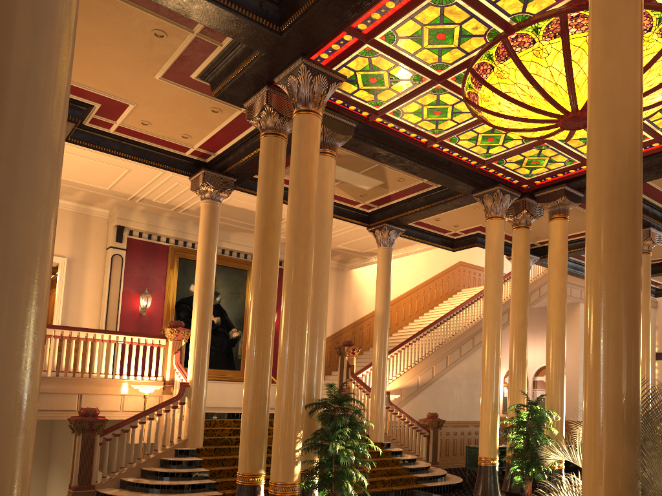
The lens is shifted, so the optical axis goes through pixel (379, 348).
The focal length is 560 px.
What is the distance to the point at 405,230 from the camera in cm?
1311

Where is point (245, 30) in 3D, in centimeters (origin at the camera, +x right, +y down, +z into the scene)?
(-147, -350, 617)

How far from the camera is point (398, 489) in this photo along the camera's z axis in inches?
427

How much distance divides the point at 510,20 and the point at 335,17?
77.9 inches

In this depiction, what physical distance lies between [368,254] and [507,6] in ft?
37.5

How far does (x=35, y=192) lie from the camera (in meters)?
1.47

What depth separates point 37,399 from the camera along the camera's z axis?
5.00ft

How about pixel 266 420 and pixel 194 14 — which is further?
pixel 266 420

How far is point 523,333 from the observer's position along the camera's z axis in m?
10.8

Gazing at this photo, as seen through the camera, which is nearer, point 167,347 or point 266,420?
point 266,420

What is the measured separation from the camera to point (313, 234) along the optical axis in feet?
22.3

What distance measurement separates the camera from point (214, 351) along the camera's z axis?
50.3 feet

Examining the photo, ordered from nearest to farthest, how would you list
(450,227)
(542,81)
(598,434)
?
(598,434), (542,81), (450,227)

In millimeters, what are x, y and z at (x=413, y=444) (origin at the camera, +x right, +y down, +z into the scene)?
(943, 2307, 13411)

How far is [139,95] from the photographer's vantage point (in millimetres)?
8217

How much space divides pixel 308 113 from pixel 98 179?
7156mm

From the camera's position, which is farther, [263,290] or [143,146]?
[143,146]

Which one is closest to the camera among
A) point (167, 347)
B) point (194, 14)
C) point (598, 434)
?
point (598, 434)

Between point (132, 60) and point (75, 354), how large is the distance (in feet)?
26.7

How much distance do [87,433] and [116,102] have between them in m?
5.07

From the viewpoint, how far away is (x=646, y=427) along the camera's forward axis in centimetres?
391

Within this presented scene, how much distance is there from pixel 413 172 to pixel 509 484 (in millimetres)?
6034

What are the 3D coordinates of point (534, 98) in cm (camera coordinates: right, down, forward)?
(195, -311, 700)
